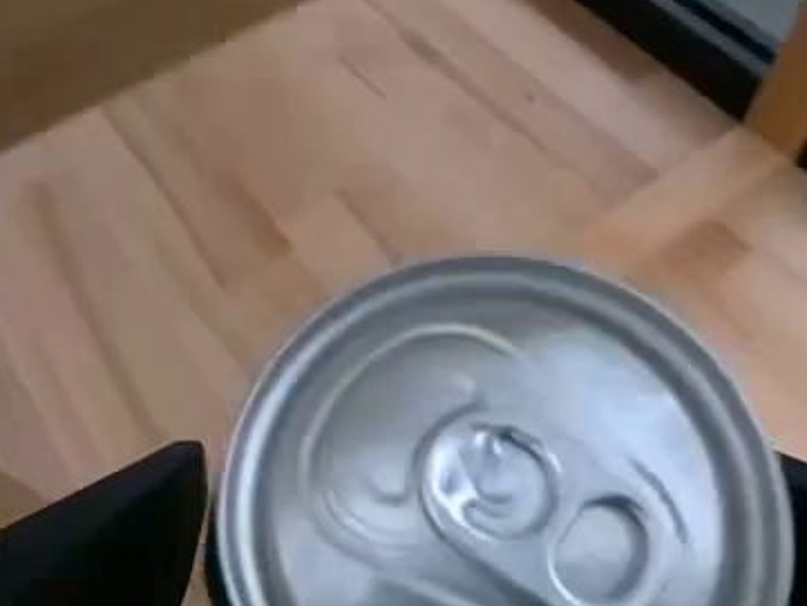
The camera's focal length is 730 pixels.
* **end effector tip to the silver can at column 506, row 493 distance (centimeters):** 4.1
